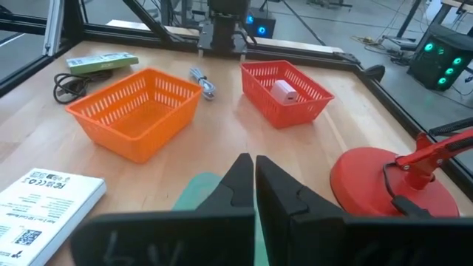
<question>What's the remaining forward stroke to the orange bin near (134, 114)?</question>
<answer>Close to 27.5cm.</answer>
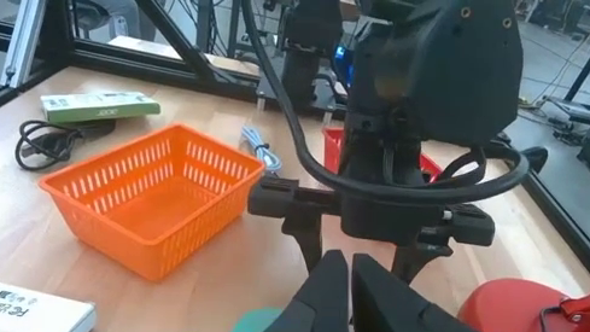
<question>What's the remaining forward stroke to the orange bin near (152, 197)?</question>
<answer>Close to 27.4cm.</answer>
